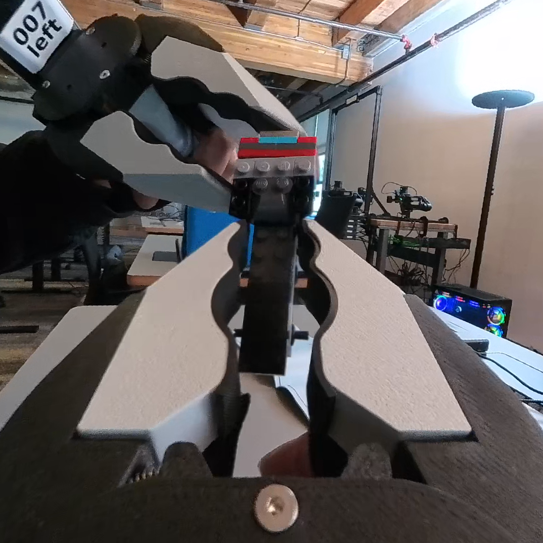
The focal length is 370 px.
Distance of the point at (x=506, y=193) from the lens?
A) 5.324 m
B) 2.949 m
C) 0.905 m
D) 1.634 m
B

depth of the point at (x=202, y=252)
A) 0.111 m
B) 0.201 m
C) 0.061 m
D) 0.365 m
A

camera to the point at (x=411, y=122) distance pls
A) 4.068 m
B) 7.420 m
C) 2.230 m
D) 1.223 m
A

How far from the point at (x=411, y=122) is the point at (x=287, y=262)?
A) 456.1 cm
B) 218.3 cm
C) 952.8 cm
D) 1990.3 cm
A

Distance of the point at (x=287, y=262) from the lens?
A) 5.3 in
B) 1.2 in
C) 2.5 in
A

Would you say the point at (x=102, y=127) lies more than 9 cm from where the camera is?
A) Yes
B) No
A

